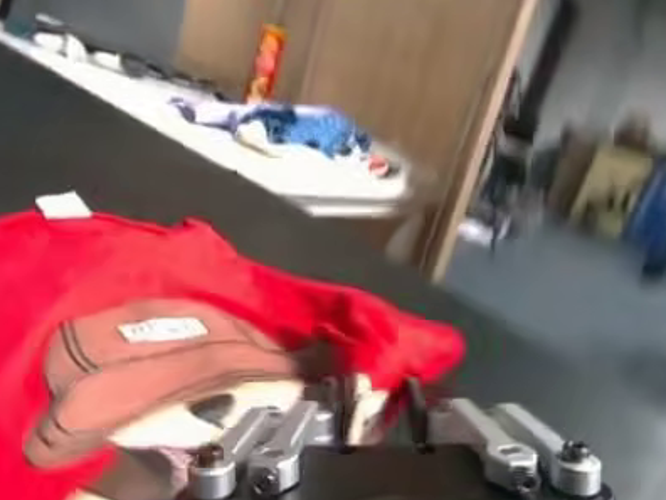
A straight line from the surface at (118, 455) to the surface at (22, 175) would be 395 mm long.
The surface at (352, 71) has a depth from the camera of 1407 mm.
Looking through the camera, the surface at (118, 455) is about 232 mm away.
As far as I can tell, the surface at (323, 320) is 298 mm from the camera.
As far as I can tell, the surface at (22, 175) is 532 mm from the camera.
From the viewpoint of this photo, the surface at (444, 118) is 1228 mm away.
From the viewpoint of this photo, the surface at (200, 174) is 608 mm away.
